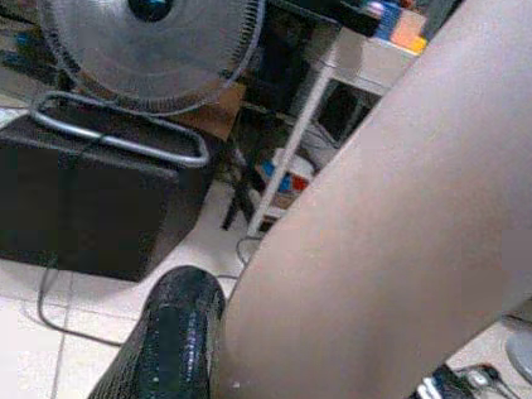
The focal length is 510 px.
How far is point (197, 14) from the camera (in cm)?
96.9
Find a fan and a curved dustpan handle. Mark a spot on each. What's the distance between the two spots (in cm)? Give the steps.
Fan: at (150, 28), depth: about 96.4 cm
Curved dustpan handle: at (198, 160), depth: about 108.9 cm
Gap across the image: about 24.6 cm
Depth gap = 108.9 - 96.4 = 12.5 cm
Straight-line distance = sqrt(gap across the image^2 + depth gap^2) = sqrt(24.6^2 + 12.5^2) = 27.6 cm
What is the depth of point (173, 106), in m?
1.032
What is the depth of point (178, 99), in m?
1.026
